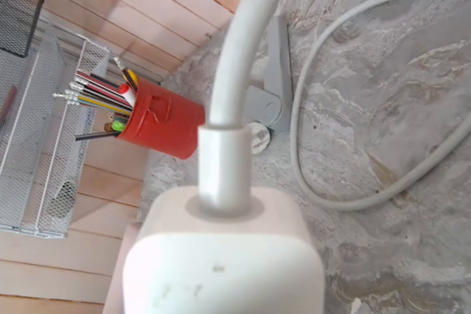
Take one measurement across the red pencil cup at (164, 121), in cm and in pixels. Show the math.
Actual size ≈ 8.5 cm
Opposite edges: (154, 149), (175, 93)
Size in pixels = sqrt((175 - 154)^2 + (149 - 93)^2) = 60 px
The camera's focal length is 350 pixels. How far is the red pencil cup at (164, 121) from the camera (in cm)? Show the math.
Distance = focal length * actual size / size in pixels = 350 * 8.5 / 60 = 49.6 cm
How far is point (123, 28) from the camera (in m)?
0.658
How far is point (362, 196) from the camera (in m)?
0.289
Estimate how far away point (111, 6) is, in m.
0.615
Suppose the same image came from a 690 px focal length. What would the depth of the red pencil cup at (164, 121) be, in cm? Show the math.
Distance = focal length * actual size / size in pixels = 690 * 8.5 / 60 = 97.8 cm
